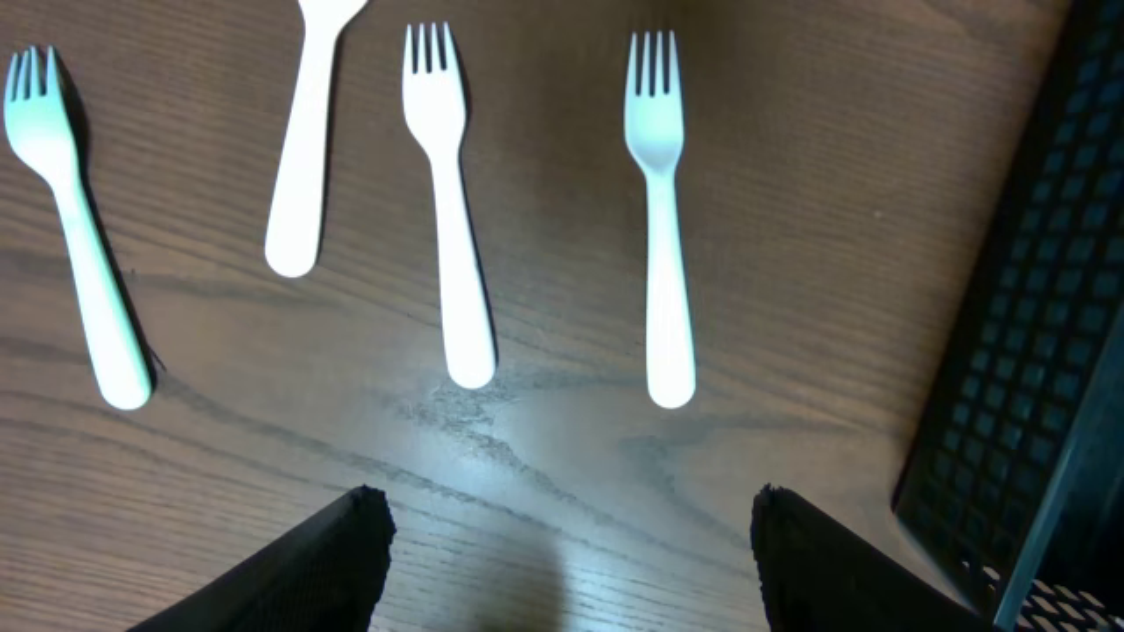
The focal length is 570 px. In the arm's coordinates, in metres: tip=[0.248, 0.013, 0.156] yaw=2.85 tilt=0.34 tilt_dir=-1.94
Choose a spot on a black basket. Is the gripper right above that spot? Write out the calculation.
Black basket: at (1008, 506)
Going straight down, the gripper lands at: (554, 349)
Gap right in the image ~ 0.164 m
Gap up in the image ~ -0.046 m
Image right, in the arm's axes = (cos(yaw), sin(yaw)) = (cos(2.85), sin(2.85)) = (-0.958, 0.287)
Image up, in the arm's axes = (-sin(yaw), cos(yaw)) = (-0.287, -0.958)
Move = gap right * image right + gap up * image up = 0.164 * (-0.958, 0.287) + (-0.046) * (-0.287, -0.958) = (-0.144, 0.091) m
Goal = tip + move = (0.248, 0.013) + (-0.144, 0.091) = (0.104, 0.104) m
Length of the move = sqrt((-0.144)**2 + 0.091**2) = 0.170 m
Lined up (within 0.02 m)? 0.170 >= 0.02, so no
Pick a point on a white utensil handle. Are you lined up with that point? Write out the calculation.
White utensil handle: at (670, 313)
Going straight down, the gripper lands at: (554, 349)
Gap right in the image ~ 0.052 m
Gap up in the image ~ 0.018 m
Image right, in the arm's axes = (cos(yaw), sin(yaw)) = (cos(2.85), sin(2.85)) = (-0.958, 0.287)
Image up, in the arm's axes = (-sin(yaw), cos(yaw)) = (-0.287, -0.958)
Move = gap right * image right + gap up * image up = 0.052 * (-0.958, 0.287) + 0.018 * (-0.287, -0.958) = (-0.055, -0.002) m
Goal = tip + move = (0.248, 0.013) + (-0.055, -0.002) = (0.193, 0.011) m
Length of the move = sqrt((-0.055)**2 + (-0.002)**2) = 0.055 m
Lined up (within 0.02 m)? 0.055 >= 0.02, so no
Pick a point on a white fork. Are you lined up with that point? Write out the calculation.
White fork: at (37, 123)
Going straight down, the gripper lands at: (554, 349)
Gap right in the image ~ -0.217 m
Gap up in the image ~ 0.096 m
Image right, in the arm's axes = (cos(yaw), sin(yaw)) = (cos(2.85), sin(2.85)) = (-0.958, 0.287)
Image up, in the arm's axes = (-sin(yaw), cos(yaw)) = (-0.287, -0.958)
Move = gap right * image right + gap up * image up = -0.217 * (-0.958, 0.287) + 0.096 * (-0.287, -0.958) = (0.180, -0.154) m
Goal = tip + move = (0.248, 0.013) + (0.180, -0.154) = (0.428, -0.141) m
Length of the move = sqrt(0.180**2 + (-0.154)**2) = 0.237 m
Lined up (within 0.02 m)? 0.237 >= 0.02, so no
